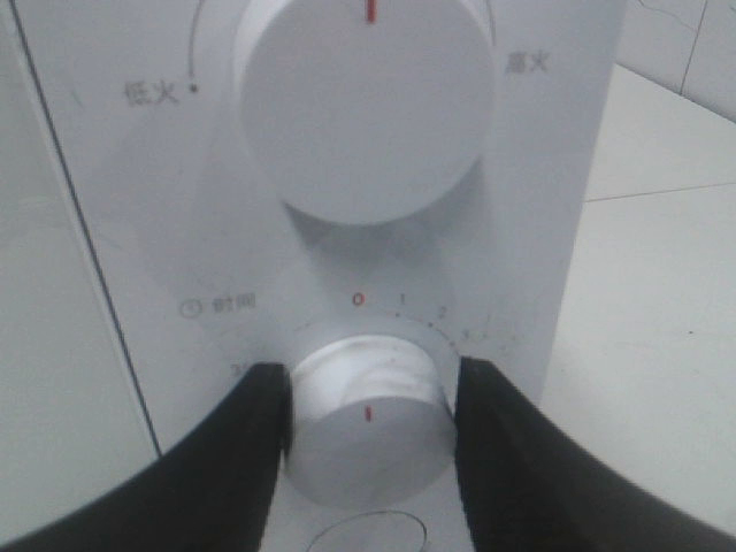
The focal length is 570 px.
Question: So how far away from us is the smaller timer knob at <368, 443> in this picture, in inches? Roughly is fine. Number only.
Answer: 5

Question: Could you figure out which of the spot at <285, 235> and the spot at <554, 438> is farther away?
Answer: spot at <285, 235>

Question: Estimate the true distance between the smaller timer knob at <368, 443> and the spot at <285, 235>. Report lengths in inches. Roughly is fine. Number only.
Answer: 2

